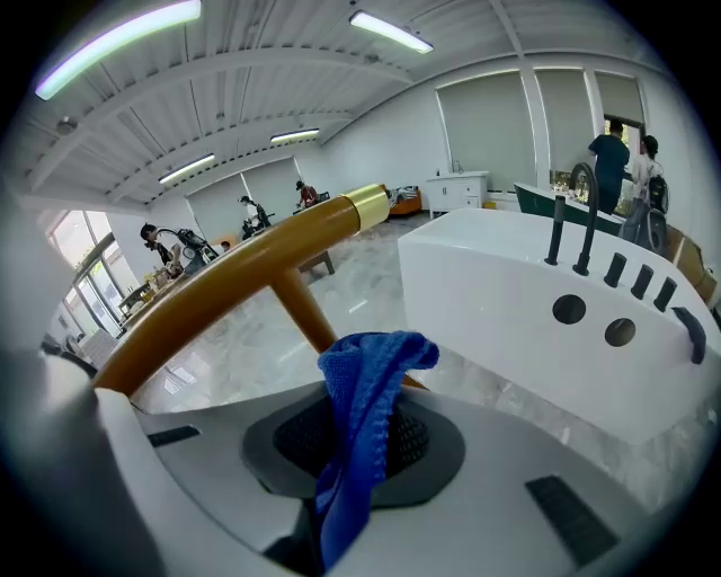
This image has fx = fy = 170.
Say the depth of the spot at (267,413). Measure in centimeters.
I'd estimate 6.2 centimeters.
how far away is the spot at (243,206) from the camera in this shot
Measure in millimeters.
Looks like 3966 millimeters.
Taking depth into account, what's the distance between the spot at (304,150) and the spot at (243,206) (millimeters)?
Around 2481 millimeters, point to point.
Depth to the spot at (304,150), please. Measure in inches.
I'd say 161.4 inches.
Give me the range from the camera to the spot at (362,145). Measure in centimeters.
Approximately 343.3 centimeters.
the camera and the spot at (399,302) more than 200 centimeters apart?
no
